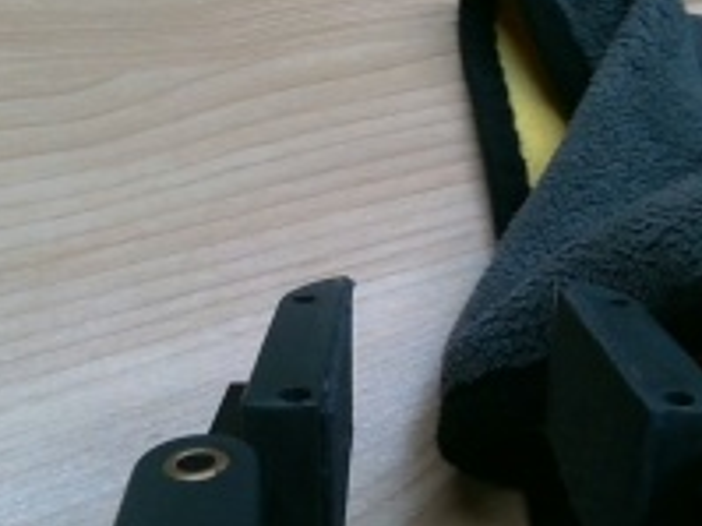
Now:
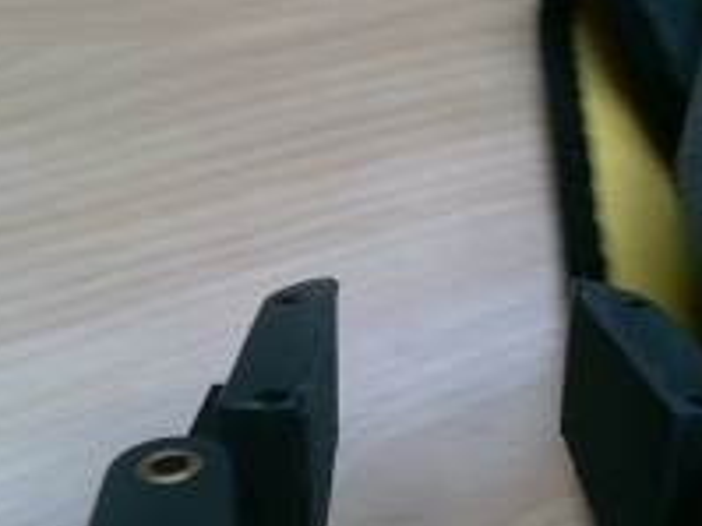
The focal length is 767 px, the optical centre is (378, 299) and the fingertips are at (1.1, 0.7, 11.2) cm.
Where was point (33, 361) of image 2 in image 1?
[122, 378]
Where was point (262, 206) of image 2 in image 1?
[338, 230]
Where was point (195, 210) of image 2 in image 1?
[274, 232]
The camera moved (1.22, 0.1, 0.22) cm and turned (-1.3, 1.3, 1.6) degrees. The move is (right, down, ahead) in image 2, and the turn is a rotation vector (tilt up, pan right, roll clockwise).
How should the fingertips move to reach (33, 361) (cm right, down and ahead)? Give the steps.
Same point in image 1: (122, 378)
Lens distortion: small
With the camera's turn undone = (122, 378) rotated by (1.3, -1.3, -1.6) degrees = (105, 368)
Disparity in x = 105 − 33 = 72 px
Pixels from centre = 105 − 378 = -273 px
Depth = (focal length × move right − pixels from centre × move ahead) ÷ disparity = (767 × 1.22 − (-273) × 0.22) ÷ 72 = (935.74 − (-60.06)) ÷ 72 = 995.8 ÷ 72 = 13.8 cm
Right of the camera = (x − centre x) × depth ÷ focal length = (33 − 378) × 13.8 ÷ 767 = -6.2 cm
Down from the camera = (y − centre y) × depth ÷ focal length = (361 − 299) × 13.8 ÷ 767 = 1.1 cm
Offset = (right, down, depth) − fingertips = (-6.2, 1.1, 13.8) − (1.1, 0.7, 11.2) = (-7.3, 0.4, 2.6) cm
Between the fingers? no
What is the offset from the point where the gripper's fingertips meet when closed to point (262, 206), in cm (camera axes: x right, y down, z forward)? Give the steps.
Same point in image 1: (338, 230)
Lens distortion: small
With the camera's turn undone = (338, 230) rotated by (1.3, -1.3, -1.6) degrees = (318, 214)
Disparity in x = 318 − 262 = 56 px
Pixels from centre = 318 − 378 = -60 px
Depth = (focal length × move right − pixels from centre × move ahead) ÷ disparity = (767 × 1.22 − (-60) × 0.22) ÷ 56 = (935.74 − (-13.2)) ÷ 56 = 948.94 ÷ 56 = 16.9 cm
Right of the camera = (x − centre x) × depth ÷ focal length = (262 − 378) × 16.9 ÷ 767 = -2.6 cm
Down from the camera = (y − centre y) × depth ÷ focal length = (206 − 299) × 16.9 ÷ 767 = -2.0 cm
Offset = (right, down, depth) − fingertips = (-2.6, -2.0, 16.9) − (1.1, 0.7, 11.2) = (-3.7, -2.7, 5.7) cm
Between the fingers? no
